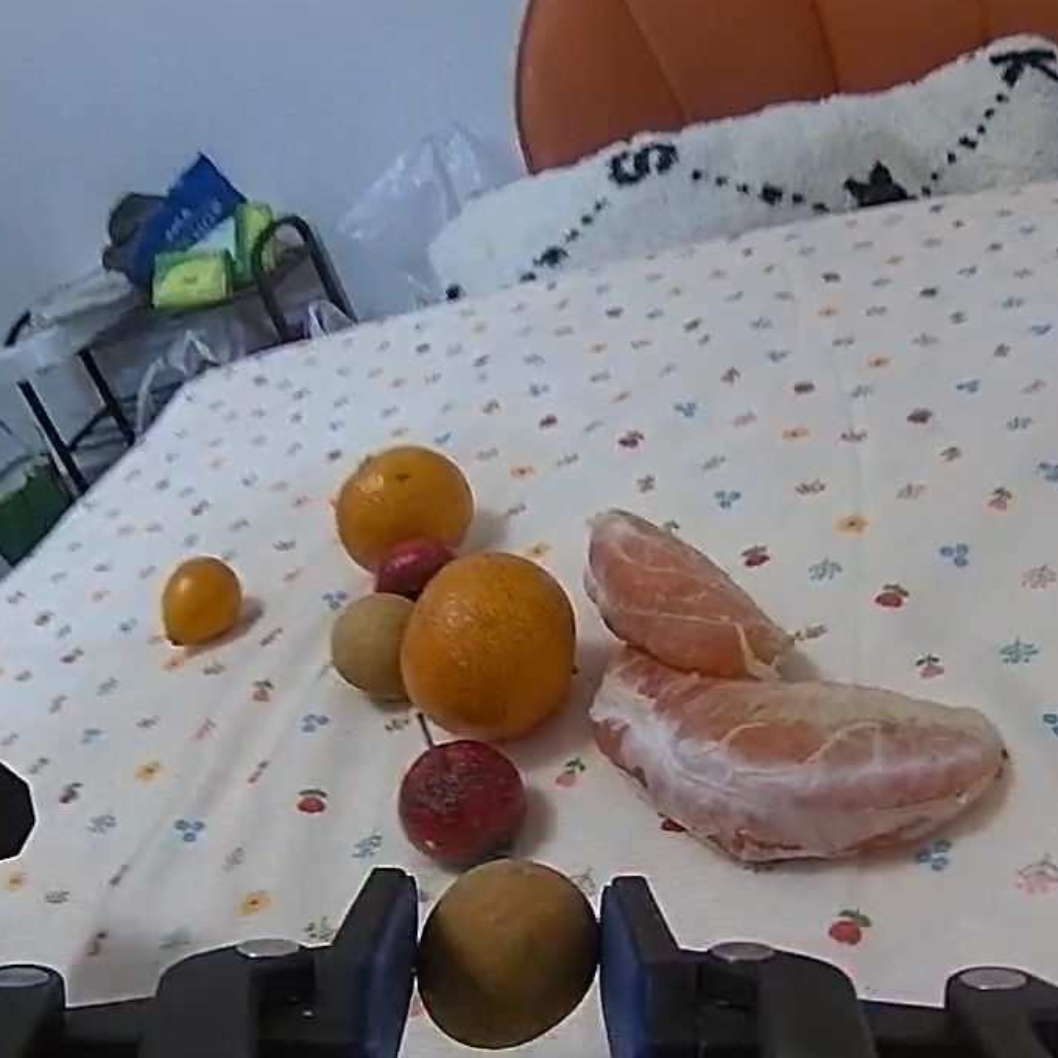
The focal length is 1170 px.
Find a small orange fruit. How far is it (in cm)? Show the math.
Pixel: (401, 497)
Edges: (337, 521), (468, 484)
Span in pixels = √((468 − 337)² + (521 − 484)²) = 136 px
Real span ≈ 3.8 cm
Distance from the camera = focal length × real span ÷ span in pixels = 1170 × 3.8 ÷ 136 = 32.7 cm
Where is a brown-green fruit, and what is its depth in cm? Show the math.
Pixel: (366, 638)
Edges: (366, 694), (373, 594)
Span in pixels = √((373 − 366)² + (694 − 594)²) = 100 px
Real span ≈ 2.5 cm
Distance from the camera = focal length × real span ÷ span in pixels = 1170 × 2.5 ÷ 100 = 29.2 cm
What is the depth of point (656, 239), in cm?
74.0
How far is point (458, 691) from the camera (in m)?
0.25
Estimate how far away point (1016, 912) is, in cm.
18.1
